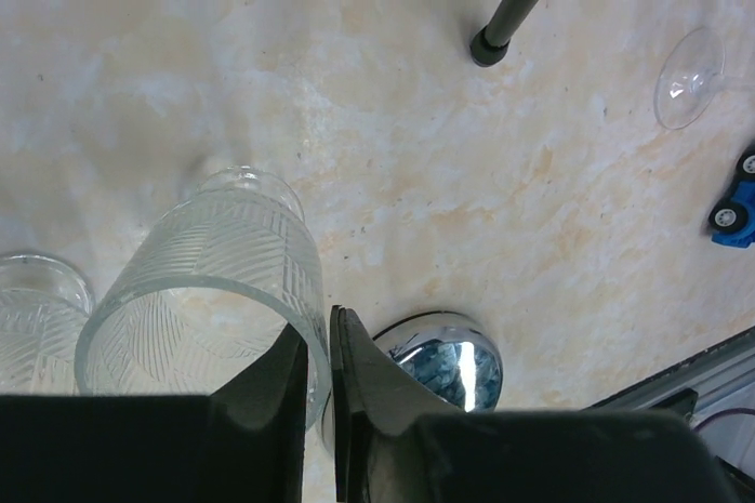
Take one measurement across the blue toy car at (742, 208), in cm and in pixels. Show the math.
Actual span: about 8.3 cm
Endpoints: (742, 155), (742, 247)
Span in pixels = 247 - 155 = 92 px
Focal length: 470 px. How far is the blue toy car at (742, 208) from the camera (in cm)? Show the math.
Distance from the camera = focal length * actual span / span in pixels = 470 * 8.3 / 92 = 42.4 cm
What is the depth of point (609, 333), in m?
0.434
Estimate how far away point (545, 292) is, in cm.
37.0
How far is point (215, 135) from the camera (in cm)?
22.1
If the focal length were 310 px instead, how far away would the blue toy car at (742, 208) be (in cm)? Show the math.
Distance from the camera = focal length * actual span / span in pixels = 310 * 8.3 / 92 = 28.0 cm
